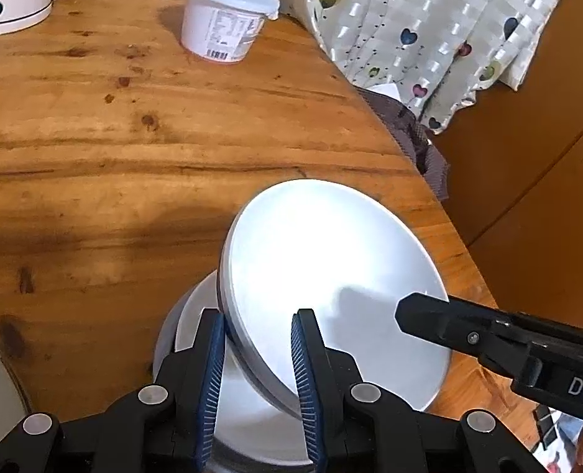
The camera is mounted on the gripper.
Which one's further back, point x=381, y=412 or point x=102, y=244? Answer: point x=102, y=244
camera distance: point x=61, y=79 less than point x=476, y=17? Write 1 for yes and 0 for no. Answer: 1
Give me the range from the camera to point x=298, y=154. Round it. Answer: around 15in
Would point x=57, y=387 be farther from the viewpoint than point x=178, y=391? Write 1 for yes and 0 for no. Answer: 1
